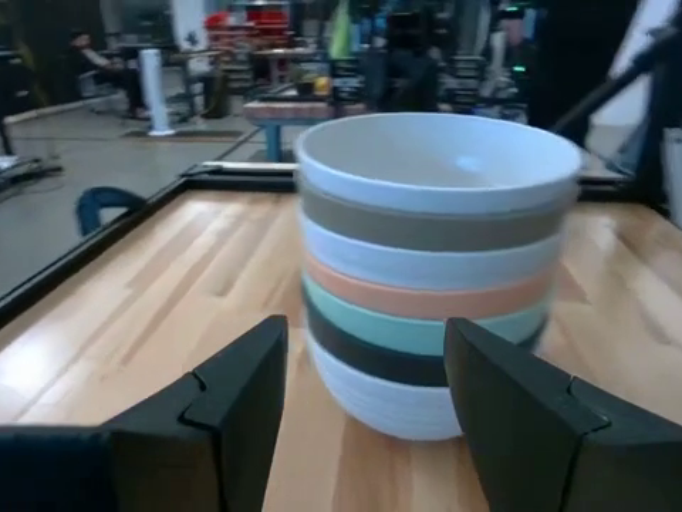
Please determine whether point (122,309) is closer to the camera than point (520,438). No
Compare the depth of point (336,90) and point (654,334); which is closer to the camera? Answer in a sentence. Point (654,334) is closer to the camera.
Point (158,39) or point (10,243): which one is farther away from the camera? Tell me briefly. Point (158,39), I'd say.
How far back from the lens is point (60,88)? Answer in a sentence. I'd estimate 466.8 cm.
